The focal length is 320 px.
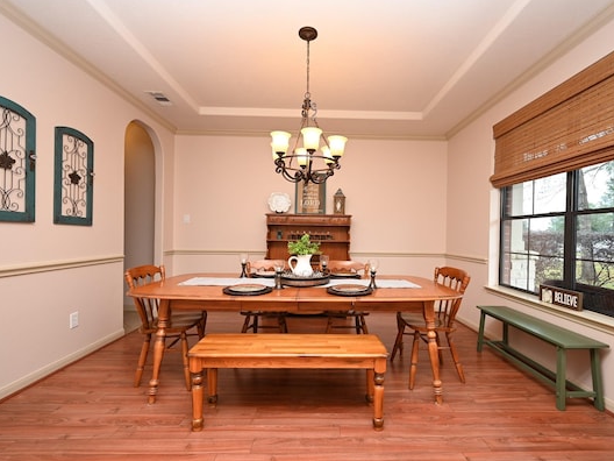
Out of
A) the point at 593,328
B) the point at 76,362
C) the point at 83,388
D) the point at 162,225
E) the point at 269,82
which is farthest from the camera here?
the point at 162,225

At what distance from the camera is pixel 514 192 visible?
3147 mm

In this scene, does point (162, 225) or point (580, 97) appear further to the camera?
point (162, 225)

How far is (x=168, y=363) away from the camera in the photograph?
2.82 metres

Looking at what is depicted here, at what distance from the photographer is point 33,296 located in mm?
2480

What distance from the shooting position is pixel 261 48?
9.03 ft

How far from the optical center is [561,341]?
1948 millimetres

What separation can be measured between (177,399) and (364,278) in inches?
67.1

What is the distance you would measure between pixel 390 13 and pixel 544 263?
7.90ft

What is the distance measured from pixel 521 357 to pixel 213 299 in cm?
245

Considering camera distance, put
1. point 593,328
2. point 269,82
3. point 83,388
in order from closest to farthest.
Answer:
point 593,328 → point 83,388 → point 269,82

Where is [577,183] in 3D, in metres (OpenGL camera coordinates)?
(2.10, 0.36, -2.32)

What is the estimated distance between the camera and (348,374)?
2540mm

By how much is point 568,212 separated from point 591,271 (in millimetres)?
489

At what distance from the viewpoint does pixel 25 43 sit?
241cm

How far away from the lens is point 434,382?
2058 mm

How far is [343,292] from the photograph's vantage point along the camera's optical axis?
2062mm

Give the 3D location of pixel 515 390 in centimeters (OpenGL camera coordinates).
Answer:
(154, -118, -221)

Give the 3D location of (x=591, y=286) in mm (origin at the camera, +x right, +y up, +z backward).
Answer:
(2073, -411, -2163)

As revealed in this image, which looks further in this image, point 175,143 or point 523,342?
point 175,143

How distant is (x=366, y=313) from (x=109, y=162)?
117 inches

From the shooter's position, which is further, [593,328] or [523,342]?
[523,342]

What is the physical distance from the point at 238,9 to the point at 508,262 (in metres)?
3.35
